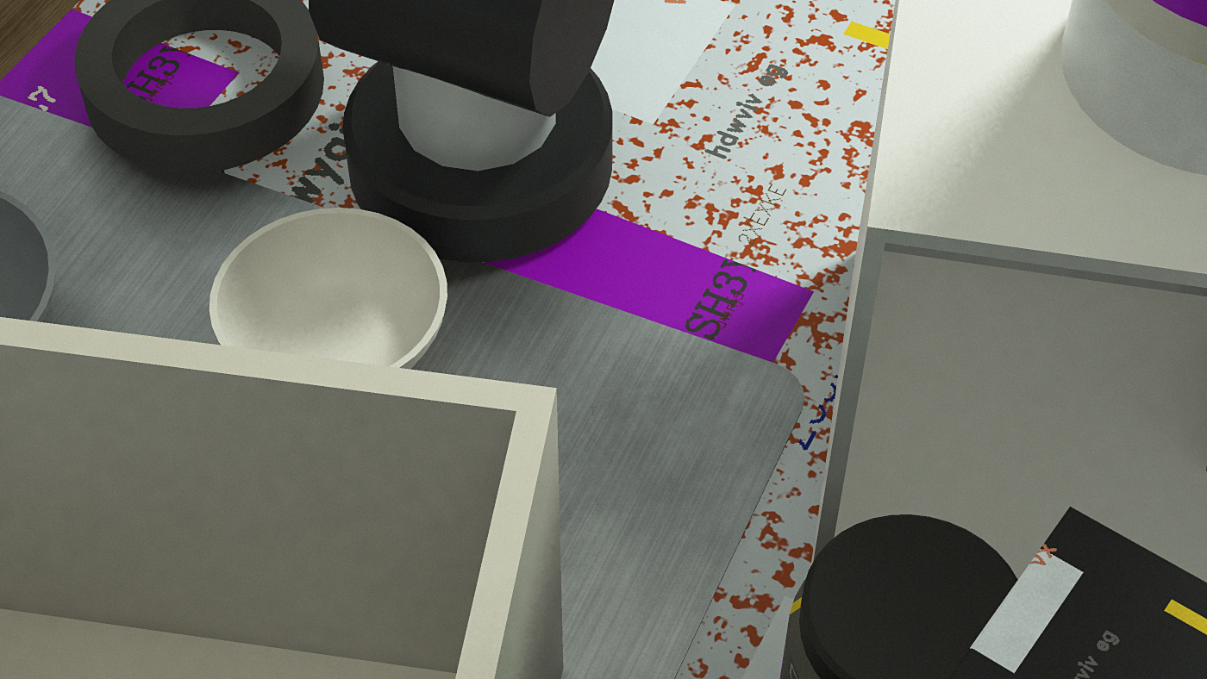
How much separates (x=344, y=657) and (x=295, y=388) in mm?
164

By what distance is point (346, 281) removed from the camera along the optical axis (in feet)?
2.75

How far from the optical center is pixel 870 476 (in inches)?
30.70

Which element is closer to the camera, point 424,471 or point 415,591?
point 424,471

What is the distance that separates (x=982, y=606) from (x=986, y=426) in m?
0.19

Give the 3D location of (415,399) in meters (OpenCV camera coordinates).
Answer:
(-0.056, 0.018, 0.597)

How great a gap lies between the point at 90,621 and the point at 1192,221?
423mm

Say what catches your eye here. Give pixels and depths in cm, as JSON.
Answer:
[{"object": "bowl", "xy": [332, 289], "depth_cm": 83.8}]

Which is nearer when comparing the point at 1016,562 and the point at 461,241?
the point at 1016,562

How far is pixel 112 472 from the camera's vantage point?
0.66 metres

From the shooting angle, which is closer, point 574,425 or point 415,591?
point 415,591

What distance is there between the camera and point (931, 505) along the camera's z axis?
2.531 ft

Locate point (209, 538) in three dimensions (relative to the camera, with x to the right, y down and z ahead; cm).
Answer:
(-13.4, 6.8, 67.9)

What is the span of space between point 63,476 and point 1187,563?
413 millimetres

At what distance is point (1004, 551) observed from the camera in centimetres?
75.9

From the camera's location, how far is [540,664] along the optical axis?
2.143ft

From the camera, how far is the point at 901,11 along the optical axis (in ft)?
1.98

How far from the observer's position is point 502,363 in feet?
2.69
